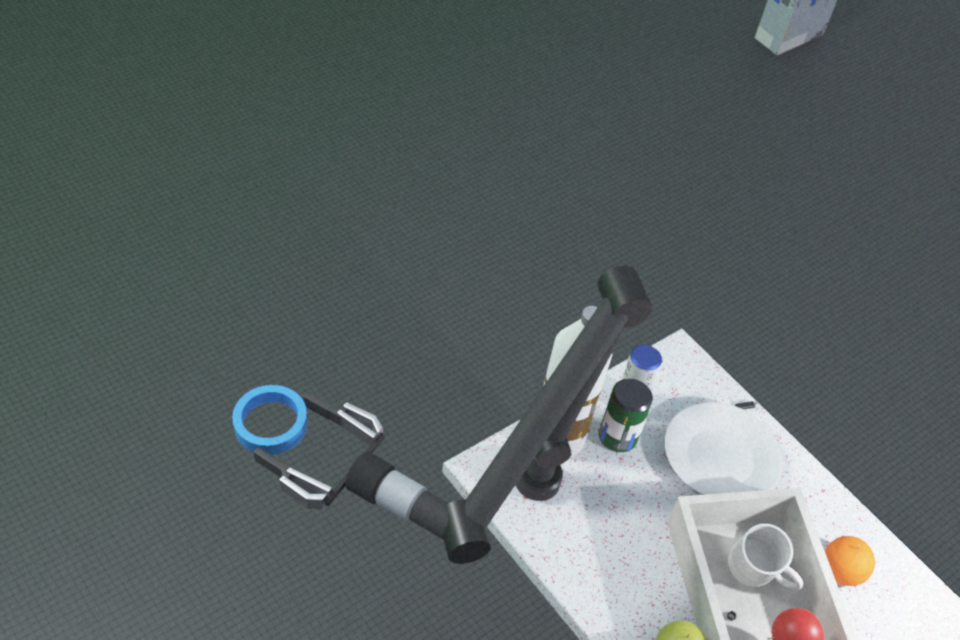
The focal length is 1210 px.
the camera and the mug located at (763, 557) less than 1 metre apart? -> Nope.
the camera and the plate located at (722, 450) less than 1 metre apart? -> Nope.
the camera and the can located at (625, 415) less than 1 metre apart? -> Nope.
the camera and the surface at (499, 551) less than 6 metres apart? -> Yep.
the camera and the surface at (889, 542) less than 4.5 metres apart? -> Yep.
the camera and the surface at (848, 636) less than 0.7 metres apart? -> Nope.
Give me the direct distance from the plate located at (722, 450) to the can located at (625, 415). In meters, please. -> Approx. 0.21 metres.
